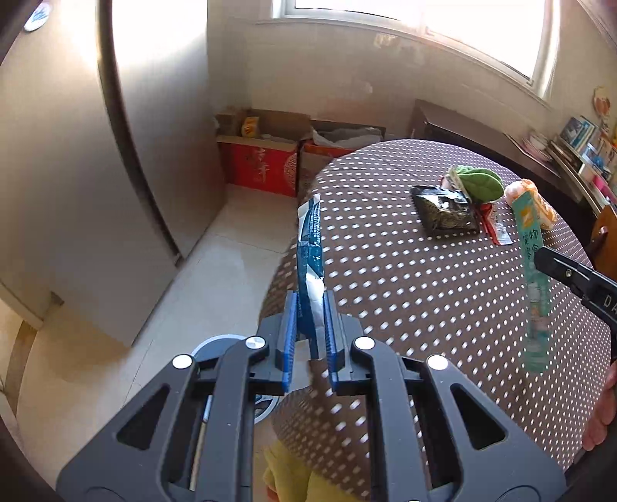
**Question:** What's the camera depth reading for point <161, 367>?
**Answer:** About 0.665 m from the camera.

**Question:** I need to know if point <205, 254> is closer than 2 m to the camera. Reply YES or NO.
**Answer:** YES.

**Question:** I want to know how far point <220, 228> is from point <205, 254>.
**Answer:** Roughly 0.169 m in a straight line.

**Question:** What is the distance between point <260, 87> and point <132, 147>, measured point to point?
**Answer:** Just about 0.819 m.

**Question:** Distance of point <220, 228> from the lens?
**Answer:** Close to 1.133 m.

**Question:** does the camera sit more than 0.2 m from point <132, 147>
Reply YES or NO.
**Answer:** YES.

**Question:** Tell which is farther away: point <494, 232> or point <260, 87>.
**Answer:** Point <260, 87>, it's more distant.

